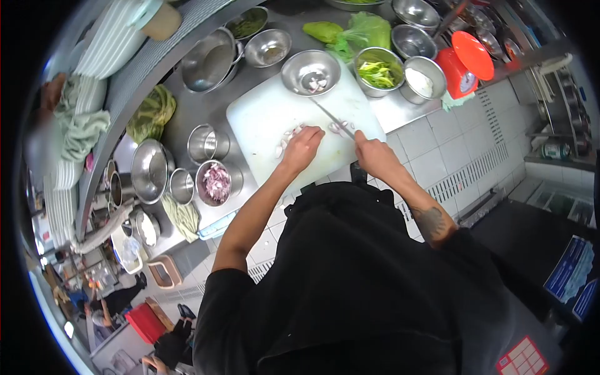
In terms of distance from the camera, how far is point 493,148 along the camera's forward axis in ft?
3.940

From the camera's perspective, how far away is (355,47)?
472 millimetres

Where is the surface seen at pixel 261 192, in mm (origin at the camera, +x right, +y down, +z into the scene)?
(-119, 1, 420)

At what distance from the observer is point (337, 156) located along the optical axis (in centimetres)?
51.5

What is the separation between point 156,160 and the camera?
562 mm

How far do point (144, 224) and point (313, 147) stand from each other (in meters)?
0.822

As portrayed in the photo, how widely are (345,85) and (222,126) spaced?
1.362 feet

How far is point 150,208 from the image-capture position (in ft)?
2.192

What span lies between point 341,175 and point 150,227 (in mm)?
1221

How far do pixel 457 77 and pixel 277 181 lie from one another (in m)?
0.714

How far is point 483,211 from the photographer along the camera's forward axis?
115.1 centimetres

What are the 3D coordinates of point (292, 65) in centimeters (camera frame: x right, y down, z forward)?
(-6.1, -33.7, 43.2)

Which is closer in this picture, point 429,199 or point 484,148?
point 429,199

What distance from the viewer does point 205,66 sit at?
19.55 inches

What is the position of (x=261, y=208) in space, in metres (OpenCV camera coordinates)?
(-0.116, 0.035, 0.405)

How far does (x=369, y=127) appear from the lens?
1.673 ft

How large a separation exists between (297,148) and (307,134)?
43mm

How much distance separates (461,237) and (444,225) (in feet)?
0.172

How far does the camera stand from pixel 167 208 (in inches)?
23.69
